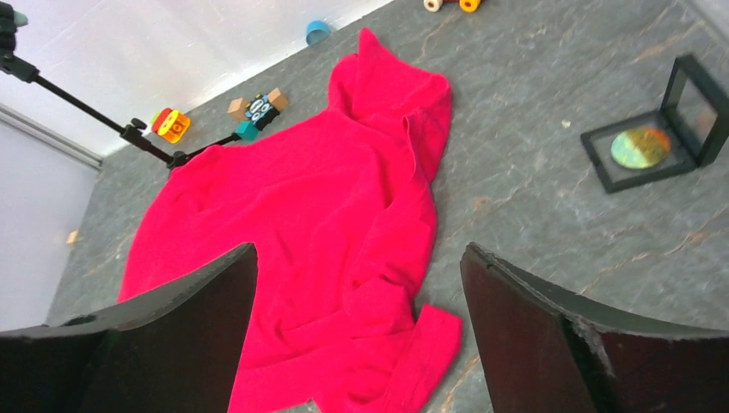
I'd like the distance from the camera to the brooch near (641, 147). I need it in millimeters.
335
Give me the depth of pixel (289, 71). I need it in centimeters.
70.0
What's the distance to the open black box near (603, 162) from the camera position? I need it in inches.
14.0
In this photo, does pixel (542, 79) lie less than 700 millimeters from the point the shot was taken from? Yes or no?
Yes.
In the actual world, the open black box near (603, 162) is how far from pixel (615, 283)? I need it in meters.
0.117
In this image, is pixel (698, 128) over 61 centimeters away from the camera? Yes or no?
No.
